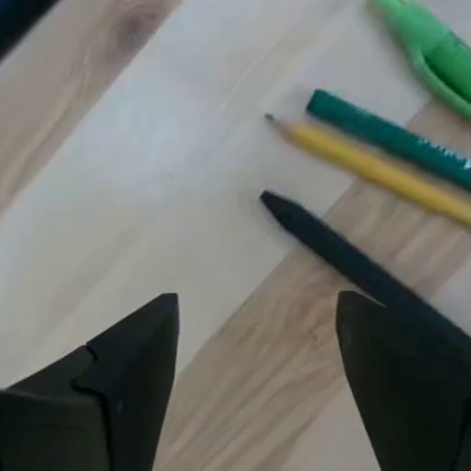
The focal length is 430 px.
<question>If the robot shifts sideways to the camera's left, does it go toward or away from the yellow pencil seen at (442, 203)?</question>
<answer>Away from</answer>
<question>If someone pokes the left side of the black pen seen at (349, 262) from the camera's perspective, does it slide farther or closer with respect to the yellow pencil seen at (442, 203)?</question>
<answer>Closer</answer>
